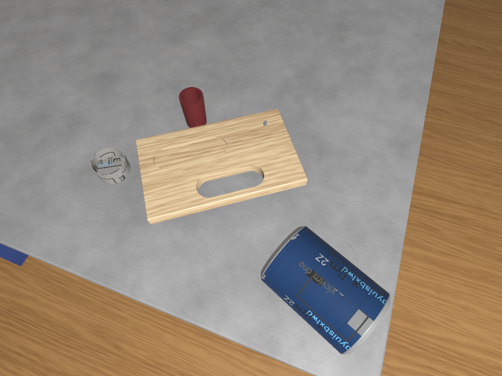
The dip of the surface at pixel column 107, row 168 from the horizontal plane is 0°.
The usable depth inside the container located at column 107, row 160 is 1.8 cm.
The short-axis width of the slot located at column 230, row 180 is 3.3 cm.
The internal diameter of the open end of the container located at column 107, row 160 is 4.1 cm.
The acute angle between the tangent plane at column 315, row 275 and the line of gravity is 79°.
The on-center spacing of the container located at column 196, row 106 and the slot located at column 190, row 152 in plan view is 6.6 cm.
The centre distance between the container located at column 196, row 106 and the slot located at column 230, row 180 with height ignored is 12.2 cm.
